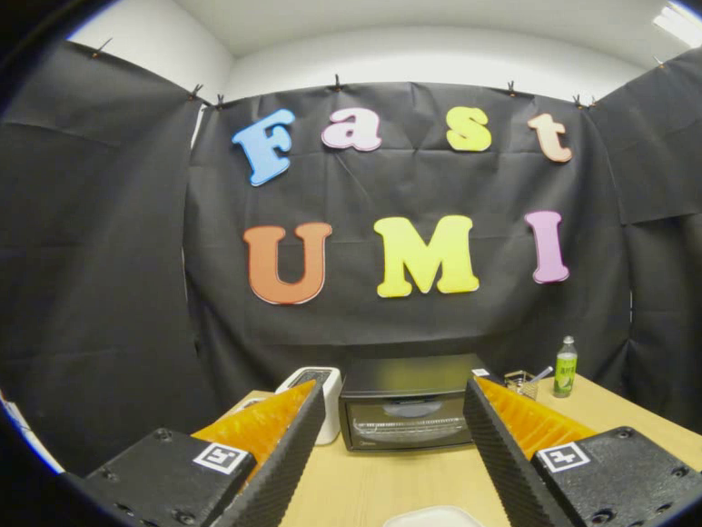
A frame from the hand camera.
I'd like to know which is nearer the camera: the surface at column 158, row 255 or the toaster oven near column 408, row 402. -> The toaster oven near column 408, row 402
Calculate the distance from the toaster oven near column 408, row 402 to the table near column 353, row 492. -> Roughly 22.8 cm
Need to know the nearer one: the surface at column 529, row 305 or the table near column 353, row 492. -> The table near column 353, row 492
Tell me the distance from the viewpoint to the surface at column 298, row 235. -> Roughly 101.3 cm
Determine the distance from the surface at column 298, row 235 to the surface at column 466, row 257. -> Roughly 58.1 cm
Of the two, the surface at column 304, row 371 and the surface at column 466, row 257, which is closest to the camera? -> The surface at column 304, row 371
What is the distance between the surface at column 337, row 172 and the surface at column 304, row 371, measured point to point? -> Roughly 77.3 cm
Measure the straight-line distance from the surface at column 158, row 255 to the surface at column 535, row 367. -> Roughly 139.8 cm
